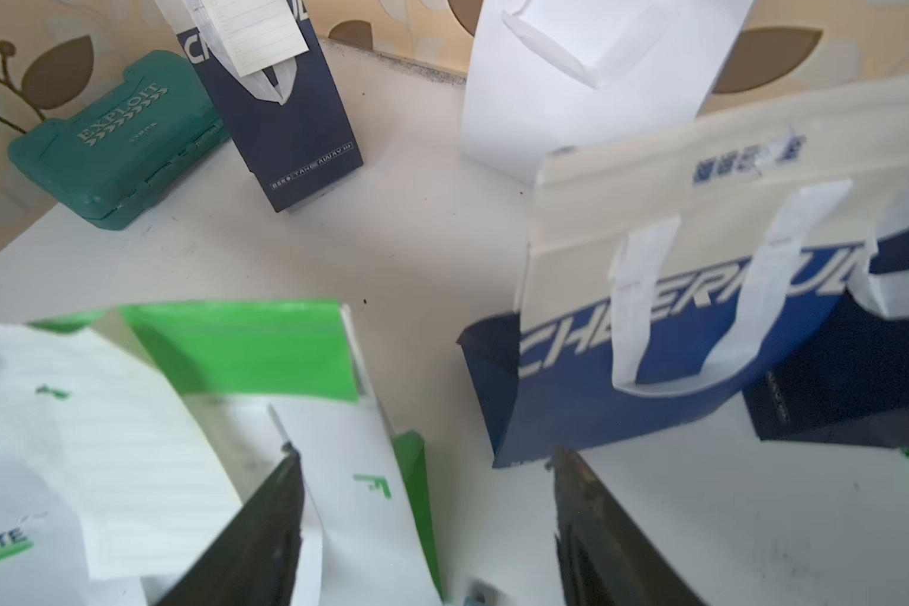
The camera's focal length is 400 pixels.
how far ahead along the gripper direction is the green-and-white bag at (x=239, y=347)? Approximately 3.9 cm
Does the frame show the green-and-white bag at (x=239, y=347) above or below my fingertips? Above
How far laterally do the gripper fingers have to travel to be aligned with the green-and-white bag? Left: 6.0 cm
